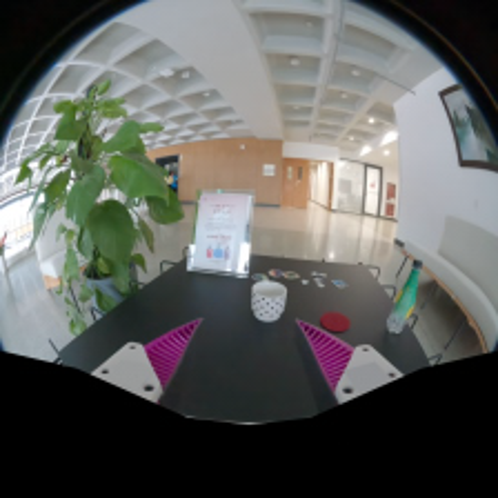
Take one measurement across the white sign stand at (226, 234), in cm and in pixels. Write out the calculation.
Actual size ≈ 21.4 cm
Edges: (195, 232), (249, 236)
Size in the image = √((249 − 195)² + (236 − 232)²) = 54 px
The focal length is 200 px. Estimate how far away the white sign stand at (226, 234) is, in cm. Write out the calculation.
Distance from the camera = focal length × actual size / size in the image = 200 × 21.4 / 54 = 79.3 cm
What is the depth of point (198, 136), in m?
6.627
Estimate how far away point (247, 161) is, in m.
6.944
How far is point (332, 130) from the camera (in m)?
5.171
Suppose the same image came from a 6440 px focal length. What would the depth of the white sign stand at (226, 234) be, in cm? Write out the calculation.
Distance from the camera = focal length × actual size / size in the image = 6440 × 21.4 / 54 = 2552.1 cm
